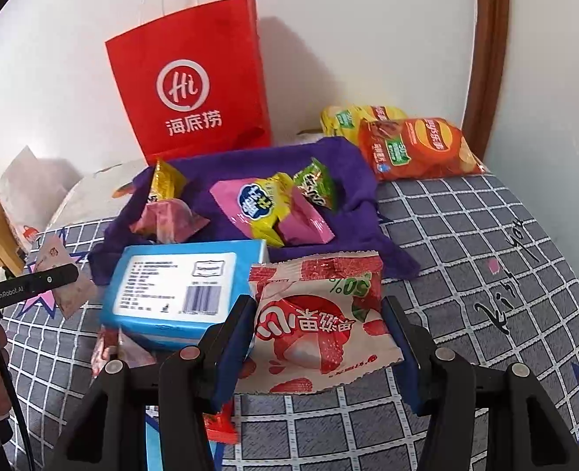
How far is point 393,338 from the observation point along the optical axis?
0.285 feet

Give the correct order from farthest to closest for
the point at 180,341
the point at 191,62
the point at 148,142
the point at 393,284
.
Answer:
1. the point at 148,142
2. the point at 191,62
3. the point at 393,284
4. the point at 180,341

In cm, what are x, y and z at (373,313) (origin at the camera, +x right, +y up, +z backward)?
(3.3, -3.2, -10.1)

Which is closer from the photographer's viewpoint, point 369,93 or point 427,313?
point 427,313

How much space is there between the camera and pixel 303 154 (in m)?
0.39

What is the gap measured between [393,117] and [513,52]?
0.33m

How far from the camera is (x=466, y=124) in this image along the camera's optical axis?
1.647 ft

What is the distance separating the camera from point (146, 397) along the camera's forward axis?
64mm

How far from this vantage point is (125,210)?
33.2cm

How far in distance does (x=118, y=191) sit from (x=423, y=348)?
1.770 ft

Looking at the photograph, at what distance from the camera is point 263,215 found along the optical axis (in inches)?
10.32

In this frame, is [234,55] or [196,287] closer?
[196,287]

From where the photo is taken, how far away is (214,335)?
0.09 metres

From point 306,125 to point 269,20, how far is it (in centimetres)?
23.1

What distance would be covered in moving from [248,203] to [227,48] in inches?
8.99

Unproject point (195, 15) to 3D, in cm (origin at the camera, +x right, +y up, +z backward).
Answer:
(-13.5, 28.8, -25.4)

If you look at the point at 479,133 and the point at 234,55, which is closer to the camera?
the point at 234,55

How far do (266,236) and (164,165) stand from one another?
7.88 inches

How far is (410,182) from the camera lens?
1.149 feet

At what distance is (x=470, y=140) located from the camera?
1.682ft

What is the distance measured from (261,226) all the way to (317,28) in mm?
388

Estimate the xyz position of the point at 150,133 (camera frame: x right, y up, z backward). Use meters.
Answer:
(-0.234, 0.166, -0.383)

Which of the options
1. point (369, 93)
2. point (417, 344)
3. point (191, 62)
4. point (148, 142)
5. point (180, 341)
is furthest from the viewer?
point (369, 93)
